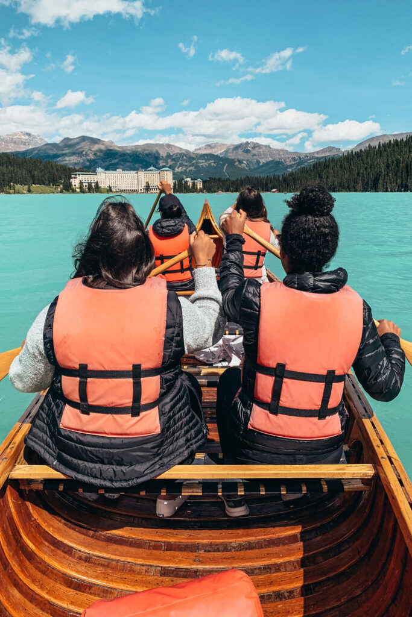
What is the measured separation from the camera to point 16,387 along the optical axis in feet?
6.86

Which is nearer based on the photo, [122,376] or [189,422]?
[122,376]

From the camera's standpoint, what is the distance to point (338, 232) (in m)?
2.01

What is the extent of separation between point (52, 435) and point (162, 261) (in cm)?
404

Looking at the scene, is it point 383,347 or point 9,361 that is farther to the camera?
point 9,361

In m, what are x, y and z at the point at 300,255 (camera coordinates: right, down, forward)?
(0.49, -0.27, 2.02)

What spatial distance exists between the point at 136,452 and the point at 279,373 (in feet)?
2.77

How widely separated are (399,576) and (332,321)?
137 cm

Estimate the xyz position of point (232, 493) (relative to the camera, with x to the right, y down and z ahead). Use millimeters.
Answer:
(153, 1064, 2254)

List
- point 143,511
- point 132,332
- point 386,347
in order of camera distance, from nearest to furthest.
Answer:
1. point 132,332
2. point 386,347
3. point 143,511

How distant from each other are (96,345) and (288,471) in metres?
1.24

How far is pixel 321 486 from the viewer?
2.28 metres

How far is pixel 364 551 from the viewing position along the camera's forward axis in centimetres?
235

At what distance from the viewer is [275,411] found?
2.10 m

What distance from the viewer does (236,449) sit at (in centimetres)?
236

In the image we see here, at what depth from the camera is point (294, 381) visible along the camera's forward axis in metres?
2.03

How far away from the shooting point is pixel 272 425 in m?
2.12

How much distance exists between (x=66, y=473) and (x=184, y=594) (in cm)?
103

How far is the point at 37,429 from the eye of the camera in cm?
221

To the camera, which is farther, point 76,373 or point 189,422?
point 189,422

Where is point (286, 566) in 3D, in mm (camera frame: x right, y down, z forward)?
(482, 1548, 2352)

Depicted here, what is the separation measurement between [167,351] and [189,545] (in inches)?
55.2

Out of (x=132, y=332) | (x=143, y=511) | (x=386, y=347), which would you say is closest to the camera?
(x=132, y=332)
